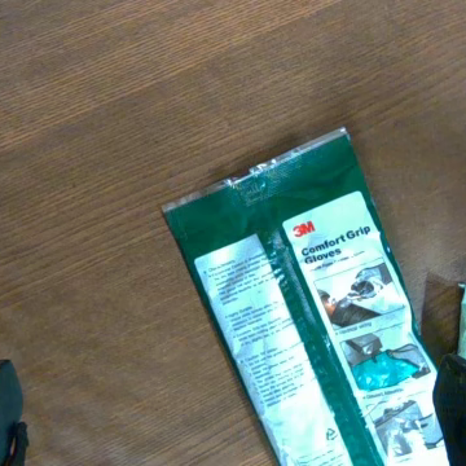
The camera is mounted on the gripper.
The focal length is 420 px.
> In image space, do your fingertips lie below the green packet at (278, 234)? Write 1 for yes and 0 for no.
1
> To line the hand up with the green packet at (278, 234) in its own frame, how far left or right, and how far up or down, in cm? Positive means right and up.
(3.5, -6.2)
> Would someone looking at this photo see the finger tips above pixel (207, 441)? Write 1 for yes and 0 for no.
1
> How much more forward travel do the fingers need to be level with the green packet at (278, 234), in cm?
20.1
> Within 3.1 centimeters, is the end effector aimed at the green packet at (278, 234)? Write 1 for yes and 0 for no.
0
